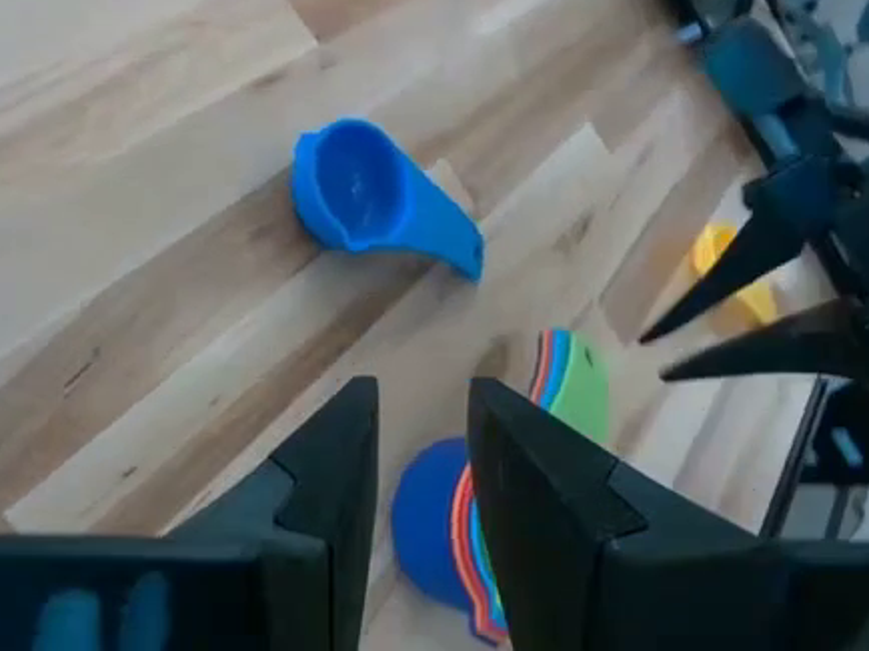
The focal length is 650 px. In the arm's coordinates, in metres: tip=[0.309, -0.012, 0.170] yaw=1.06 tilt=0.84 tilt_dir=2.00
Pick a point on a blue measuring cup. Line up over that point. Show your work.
Blue measuring cup: at (371, 201)
Where the gripper would land: (146, 460)
Offset right in the image ≈ 0.095 m
Offset up in the image ≈ 0.129 m
Image right, in the arm's axes = (cos(yaw), sin(yaw)) = (cos(1.06), sin(1.06)) = (0.489, 0.872)
Image up, in the arm's axes = (-sin(yaw), cos(yaw)) = (-0.872, 0.489)
Move = offset right * image right + offset up * image up = 0.095 * (0.489, 0.872) + 0.129 * (-0.872, 0.489) = (-0.066, 0.146) m
Goal = tip + move = (0.309, -0.012) + (-0.066, 0.146) = (0.243, 0.134) m
Length of the move = sqrt((-0.066)^2 + 0.146^2) = 0.160 m
Lined up already (within 0.02 m)? 0.160 >= 0.02, so no
